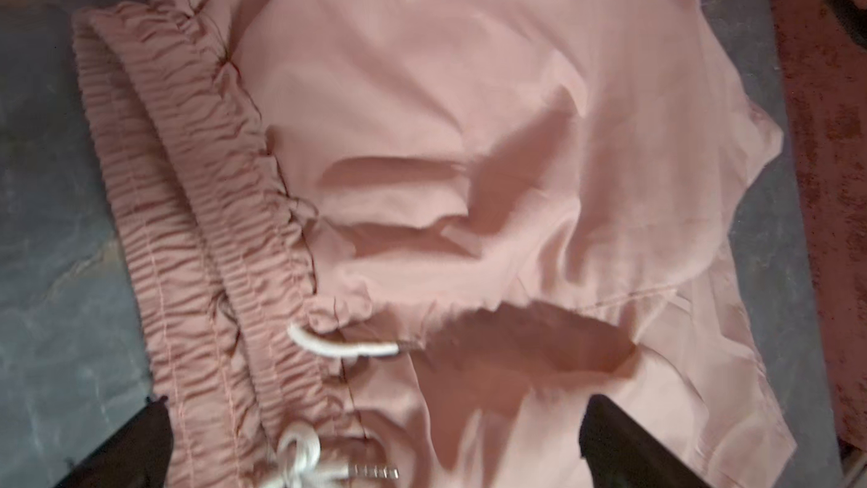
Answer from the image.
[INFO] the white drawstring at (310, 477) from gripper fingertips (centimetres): 9
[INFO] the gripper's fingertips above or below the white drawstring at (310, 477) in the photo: above
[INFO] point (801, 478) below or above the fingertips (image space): below
